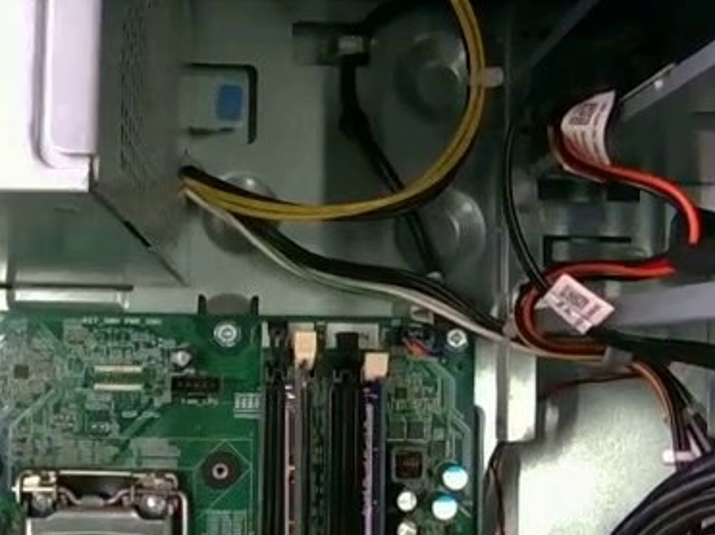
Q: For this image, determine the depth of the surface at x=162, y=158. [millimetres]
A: 175 millimetres
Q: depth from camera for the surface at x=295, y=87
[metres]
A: 0.261 metres
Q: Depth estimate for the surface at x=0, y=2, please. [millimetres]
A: 99 millimetres
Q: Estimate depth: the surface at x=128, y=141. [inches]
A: 5.0 inches
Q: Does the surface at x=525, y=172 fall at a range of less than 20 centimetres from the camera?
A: No
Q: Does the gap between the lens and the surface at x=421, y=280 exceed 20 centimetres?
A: Yes
